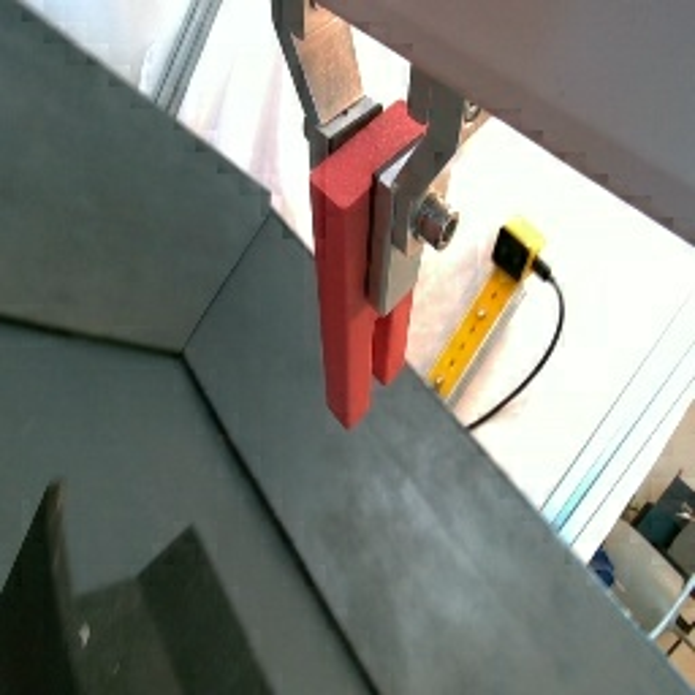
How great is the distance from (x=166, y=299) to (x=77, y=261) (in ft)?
0.319

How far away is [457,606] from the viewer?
0.363m

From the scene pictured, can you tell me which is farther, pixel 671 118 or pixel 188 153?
pixel 188 153

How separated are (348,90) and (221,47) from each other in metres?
0.845

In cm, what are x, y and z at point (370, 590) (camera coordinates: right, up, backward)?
(2.7, -15.6, -36.7)

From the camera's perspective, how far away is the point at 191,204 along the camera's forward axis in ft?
1.643

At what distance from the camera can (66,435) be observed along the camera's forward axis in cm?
31.1

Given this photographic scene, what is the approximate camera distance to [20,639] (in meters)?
0.183

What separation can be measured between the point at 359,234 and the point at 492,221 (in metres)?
0.483

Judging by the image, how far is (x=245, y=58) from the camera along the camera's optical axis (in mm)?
794

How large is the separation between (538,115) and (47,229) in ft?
1.378

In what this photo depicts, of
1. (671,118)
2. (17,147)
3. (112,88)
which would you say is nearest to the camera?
(671,118)

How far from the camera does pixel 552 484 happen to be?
19.11 inches

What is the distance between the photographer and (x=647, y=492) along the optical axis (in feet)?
11.209

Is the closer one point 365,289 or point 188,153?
point 365,289

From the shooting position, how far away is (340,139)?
0.120 meters

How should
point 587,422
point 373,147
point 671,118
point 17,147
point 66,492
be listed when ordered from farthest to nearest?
point 587,422
point 17,147
point 66,492
point 373,147
point 671,118

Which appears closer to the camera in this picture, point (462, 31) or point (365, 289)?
point (462, 31)

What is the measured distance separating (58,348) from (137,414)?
0.258 ft

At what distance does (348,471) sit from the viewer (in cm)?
42.2

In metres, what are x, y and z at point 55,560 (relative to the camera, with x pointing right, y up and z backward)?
(-0.119, -0.066, -0.177)

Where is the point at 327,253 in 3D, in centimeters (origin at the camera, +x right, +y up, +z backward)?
(-0.3, 2.1, -12.1)

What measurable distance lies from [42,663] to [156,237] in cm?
35.1
